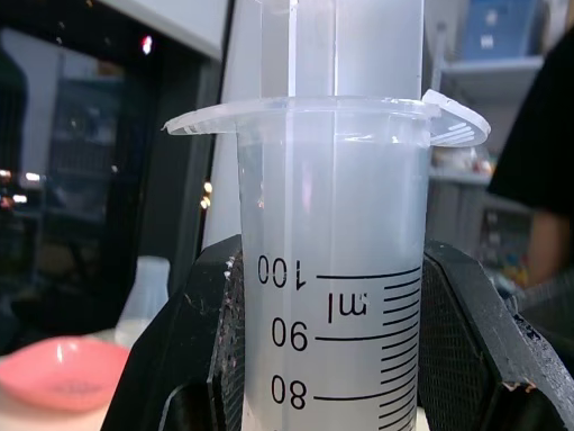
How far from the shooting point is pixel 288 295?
78 mm

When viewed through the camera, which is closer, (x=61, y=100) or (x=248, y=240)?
(x=248, y=240)

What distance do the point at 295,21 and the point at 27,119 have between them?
103.2 cm

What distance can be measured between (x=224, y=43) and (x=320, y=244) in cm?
107.7

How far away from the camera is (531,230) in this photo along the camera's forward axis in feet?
2.79

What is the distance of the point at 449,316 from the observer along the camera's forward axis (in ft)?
0.24

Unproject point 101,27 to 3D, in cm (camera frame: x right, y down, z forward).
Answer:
(-40.2, -40.9, 95.0)

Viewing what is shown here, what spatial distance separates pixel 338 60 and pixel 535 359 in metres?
0.06

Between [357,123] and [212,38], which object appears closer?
[357,123]

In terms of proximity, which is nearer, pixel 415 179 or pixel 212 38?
pixel 415 179

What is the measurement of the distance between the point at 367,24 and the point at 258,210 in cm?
3.9

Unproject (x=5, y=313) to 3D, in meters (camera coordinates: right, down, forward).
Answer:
(-0.614, 0.213, 0.953)

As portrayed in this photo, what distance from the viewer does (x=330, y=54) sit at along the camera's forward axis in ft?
0.27

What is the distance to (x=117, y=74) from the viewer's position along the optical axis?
1.04 m

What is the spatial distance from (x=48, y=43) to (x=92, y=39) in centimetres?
8.9

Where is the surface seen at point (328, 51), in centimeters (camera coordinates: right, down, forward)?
(0.8, -3.0, 8.2)

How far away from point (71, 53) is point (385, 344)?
3.536 feet

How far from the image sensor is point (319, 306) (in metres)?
0.08

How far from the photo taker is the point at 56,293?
3.364 feet

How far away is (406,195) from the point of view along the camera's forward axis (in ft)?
0.25

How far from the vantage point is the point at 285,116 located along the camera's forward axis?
0.08 meters
